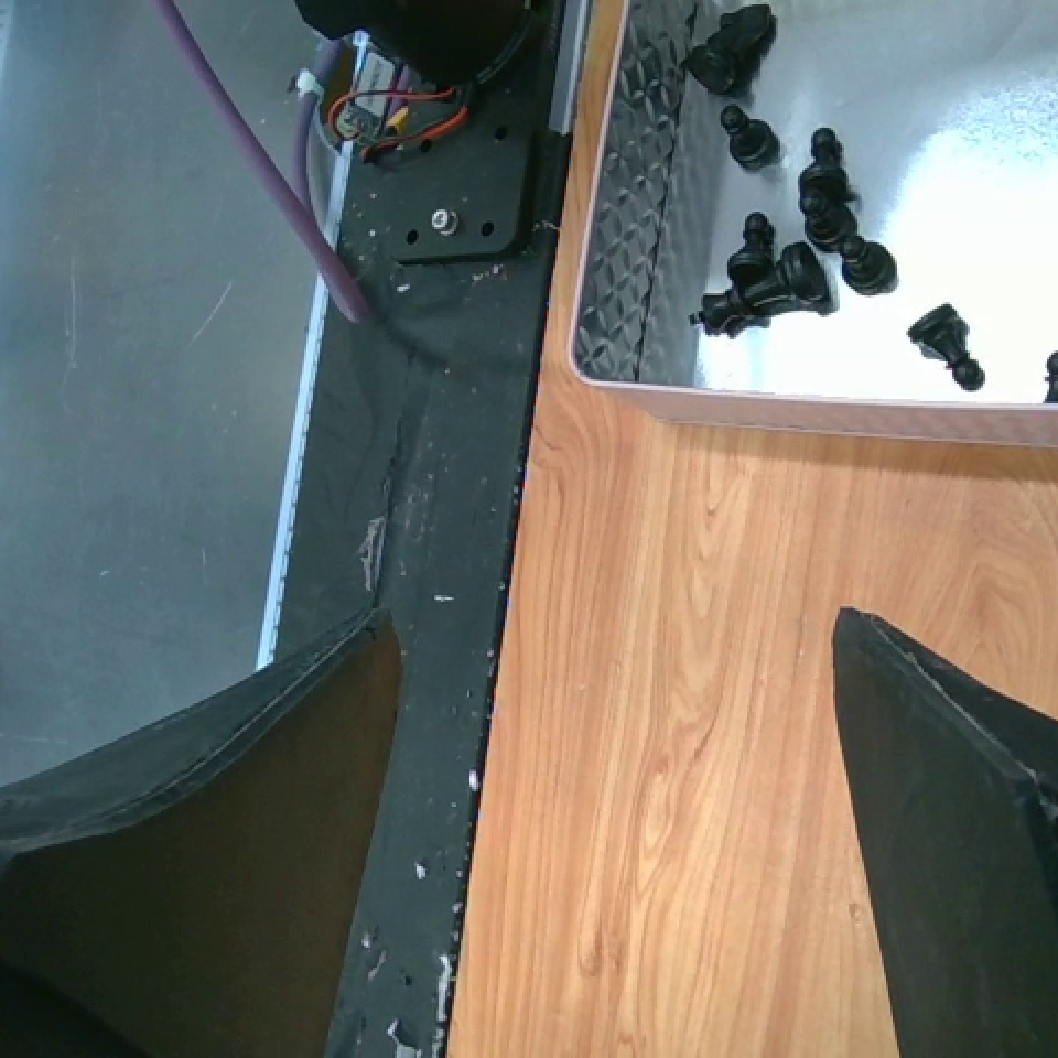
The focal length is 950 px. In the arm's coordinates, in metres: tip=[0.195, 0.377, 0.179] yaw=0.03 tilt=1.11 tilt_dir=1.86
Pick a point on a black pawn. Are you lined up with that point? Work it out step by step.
Black pawn: pixel (750, 133)
Where the gripper would land if lowered vertically: (848, 659)
Error right in the image ≈ -0.022 m
Error up in the image ≈ 0.179 m
Image right, in the arm's axes = (cos(yaw), sin(yaw)) = (cos(0.03), sin(0.03)) = (1.000, 0.030)
Image up, in the arm's axes = (-sin(yaw), cos(yaw)) = (-0.030, 1.000)
Move = error right × image right + error up × image up = -0.022 × (1.000, 0.030) + 0.179 × (-0.030, 1.000) = (-0.027, 0.178) m
Goal = tip + move = (0.195, 0.377) + (-0.027, 0.178) = (0.168, 0.555) m
Length of the move = √((-0.027)² + 0.178²) = 0.180 m
Lined up (within 0.02 m)? 0.180 ≥ 0.02, so no
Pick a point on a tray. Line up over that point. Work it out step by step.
Tray: pixel (1023, 115)
Where the gripper would land if lowered vertically: (848, 659)
Error right in the image ≈ 0.064 m
Error up in the image ≈ 0.161 m
Image right, in the arm's axes = (cos(yaw), sin(yaw)) = (cos(0.03), sin(0.03)) = (1.000, 0.030)
Image up, in the arm's axes = (-sin(yaw), cos(yaw)) = (-0.030, 1.000)
Move = error right × image right + error up × image up = 0.064 × (1.000, 0.030) + 0.161 × (-0.030, 1.000) = (0.059, 0.163) m
Goal = tip + move = (0.195, 0.377) + (0.059, 0.163) = (0.254, 0.540) m
Length of the move = √(0.059² + 0.163²) = 0.173 m
Lined up before the move (within 0.02 m)? 0.173 ≥ 0.02, so no
